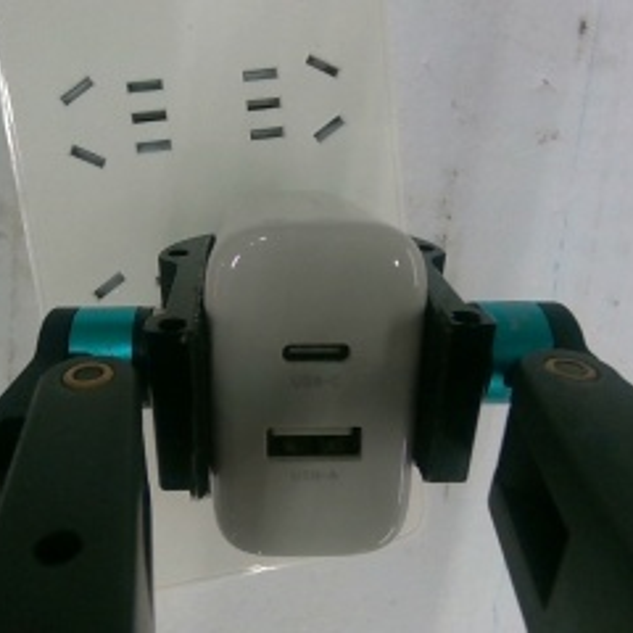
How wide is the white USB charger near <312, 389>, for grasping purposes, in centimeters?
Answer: About 3.2 cm across.
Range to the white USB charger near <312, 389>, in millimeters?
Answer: Maybe 91 mm.
